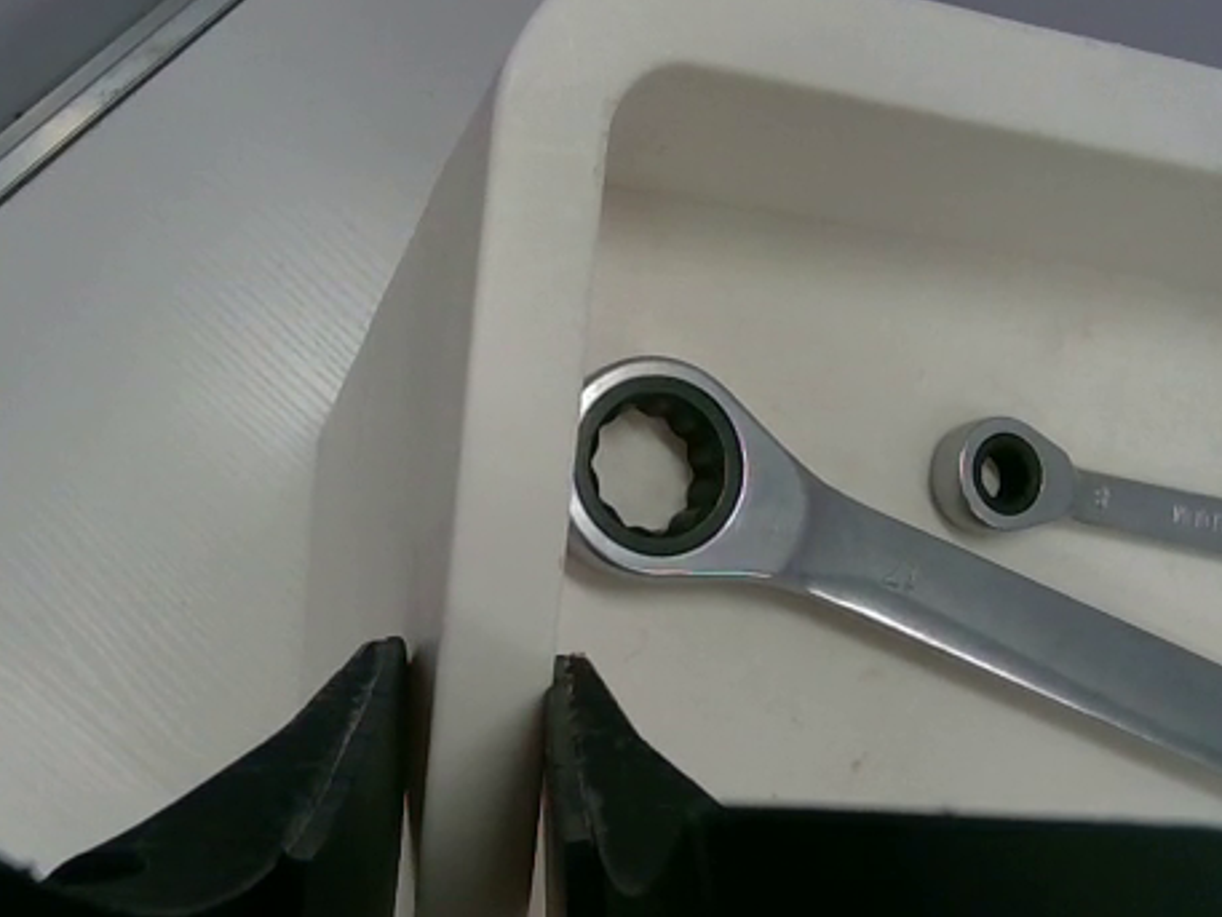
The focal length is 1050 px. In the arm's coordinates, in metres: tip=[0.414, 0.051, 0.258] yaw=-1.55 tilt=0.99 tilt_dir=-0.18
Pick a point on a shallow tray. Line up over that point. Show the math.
Shallow tray: at (549, 84)
Going straight down, the gripper lands at: (472, 674)
Offset right in the image ~ -0.001 m
Offset up in the image ~ 0.068 m
Image right, in the arm's axes = (cos(yaw), sin(yaw)) = (cos(-1.55), sin(-1.55)) = (0.021, -1.000)
Image up, in the arm's axes = (-sin(yaw), cos(yaw)) = (1.000, 0.021)
Move = offset right * image right + offset up * image up = -0.001 * (0.021, -1.000) + 0.068 * (1.000, 0.021) = (0.068, 0.002) m
Goal = tip + move = (0.414, 0.051) + (0.068, 0.002) = (0.482, 0.053) m
Length of the move = sqrt(0.068**2 + 0.002**2) = 0.068 m
Lined up before the move (within 0.02 m)? 0.068 >= 0.02, so no
